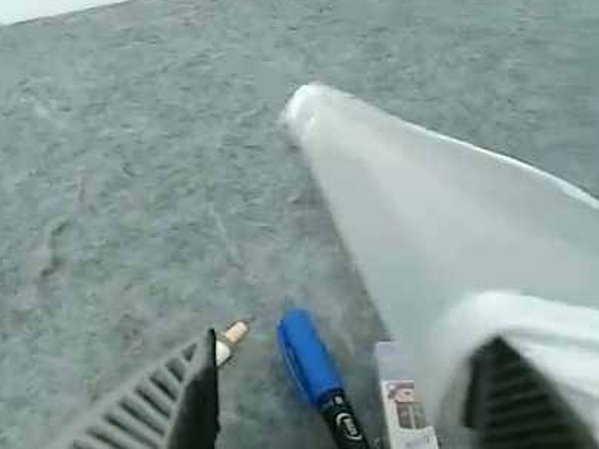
[request] Looking at this photo, would you say the surface at 499,320 is nearer to the camera than the blue pen at 332,396?
Options: No | Yes
[reply] Yes
[request] How far does the camera sit from the surface at 100,216?
Options: 100 millimetres | 340 millimetres | 184 millimetres | 626 millimetres
[reply] 340 millimetres
[request] Length of the straight line joining the blue pen at 332,396 and the small labelled eraser-like block at 410,443?
Options: 31 millimetres | 17 millimetres
[reply] 31 millimetres
[request] depth from camera for the small labelled eraser-like block at 410,443
Options: 218 millimetres | 2171 millimetres | 1009 millimetres | 469 millimetres
[reply] 218 millimetres
